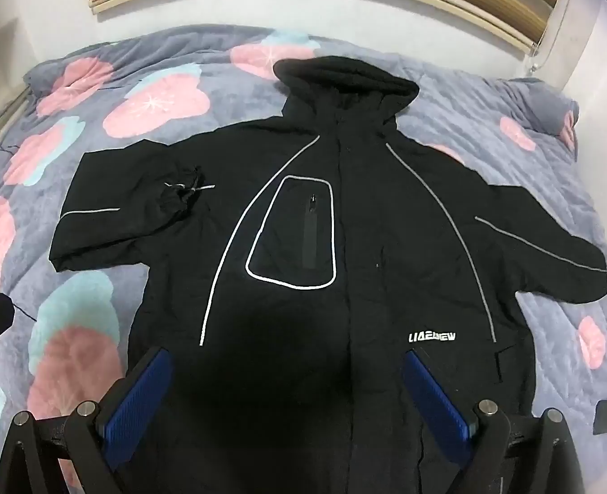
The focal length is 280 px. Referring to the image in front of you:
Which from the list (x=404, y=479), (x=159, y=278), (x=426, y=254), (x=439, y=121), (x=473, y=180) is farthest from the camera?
(x=439, y=121)

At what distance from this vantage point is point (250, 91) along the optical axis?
0.508m

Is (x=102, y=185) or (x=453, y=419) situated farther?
(x=102, y=185)

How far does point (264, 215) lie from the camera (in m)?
0.361

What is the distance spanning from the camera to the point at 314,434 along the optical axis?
0.763 ft

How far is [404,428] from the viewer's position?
0.235 meters

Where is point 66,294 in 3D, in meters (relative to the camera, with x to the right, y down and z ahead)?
(-0.335, 0.060, 0.282)

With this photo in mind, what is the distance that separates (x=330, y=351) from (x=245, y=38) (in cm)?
79.2

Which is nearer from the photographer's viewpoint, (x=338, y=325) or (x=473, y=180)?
(x=338, y=325)

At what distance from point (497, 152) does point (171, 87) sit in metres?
0.765

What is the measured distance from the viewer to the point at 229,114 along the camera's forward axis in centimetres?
47.3

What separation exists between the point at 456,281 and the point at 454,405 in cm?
31.1

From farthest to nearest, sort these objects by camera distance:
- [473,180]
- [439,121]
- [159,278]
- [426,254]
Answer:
[439,121] > [473,180] > [426,254] > [159,278]

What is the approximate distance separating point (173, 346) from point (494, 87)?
103.4 centimetres

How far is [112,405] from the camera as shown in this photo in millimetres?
59

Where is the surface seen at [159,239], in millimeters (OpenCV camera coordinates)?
(-179, -11, 313)

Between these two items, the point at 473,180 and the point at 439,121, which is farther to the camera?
the point at 439,121

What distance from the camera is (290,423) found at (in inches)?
9.36

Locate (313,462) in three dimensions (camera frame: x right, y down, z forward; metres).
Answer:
(0.013, 0.214, 0.217)

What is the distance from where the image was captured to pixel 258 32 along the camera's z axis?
2.003 feet

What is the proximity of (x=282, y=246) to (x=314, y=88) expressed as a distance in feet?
1.152

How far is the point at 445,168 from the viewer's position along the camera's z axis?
436 mm

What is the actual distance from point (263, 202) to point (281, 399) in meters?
0.247
